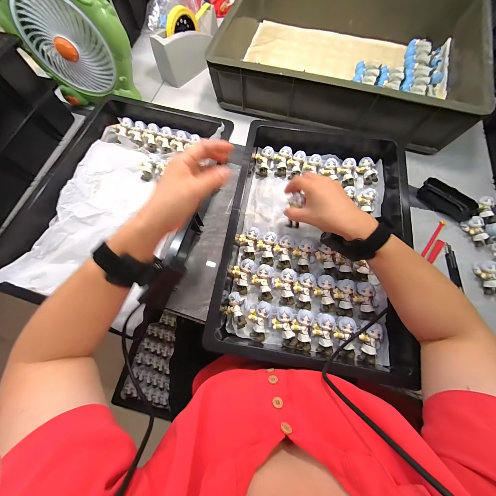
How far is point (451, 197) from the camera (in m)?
0.461
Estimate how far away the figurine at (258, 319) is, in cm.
35.9
